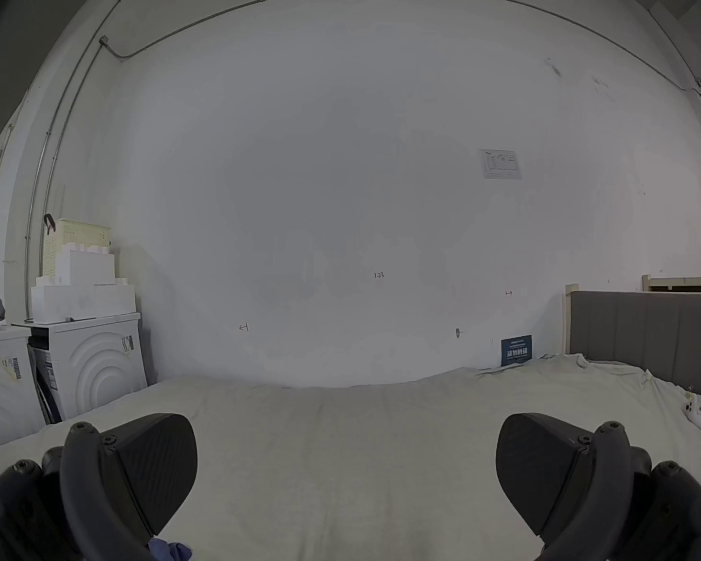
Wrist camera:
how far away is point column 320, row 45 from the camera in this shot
about 47.7 inches
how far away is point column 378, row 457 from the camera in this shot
about 21.5 inches
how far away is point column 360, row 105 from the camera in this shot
about 46.7 inches
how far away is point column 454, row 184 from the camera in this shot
about 45.3 inches
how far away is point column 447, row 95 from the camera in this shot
about 45.6 inches
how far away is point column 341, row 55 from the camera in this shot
about 47.3 inches
